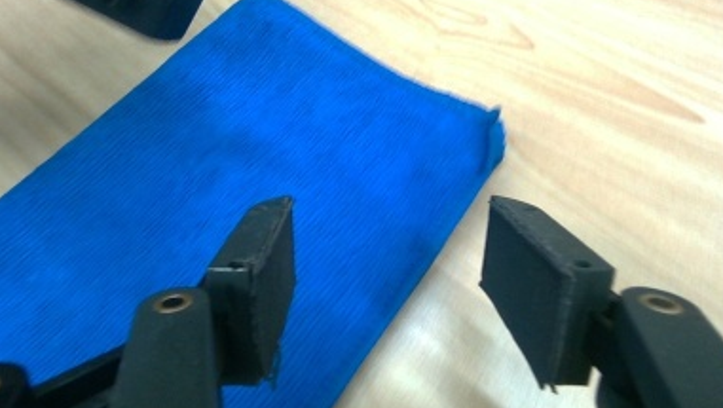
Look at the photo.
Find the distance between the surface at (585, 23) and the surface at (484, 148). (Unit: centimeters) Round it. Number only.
9
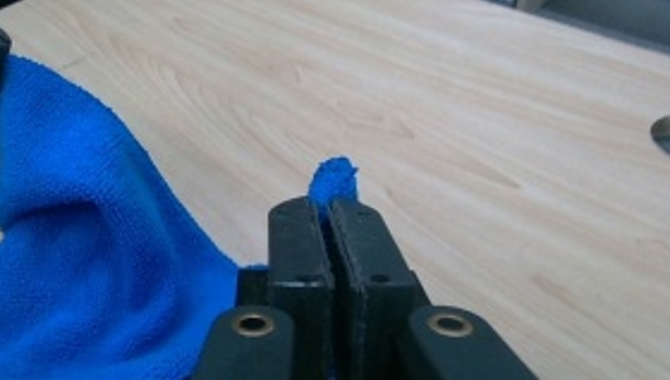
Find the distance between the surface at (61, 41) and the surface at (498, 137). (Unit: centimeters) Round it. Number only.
37
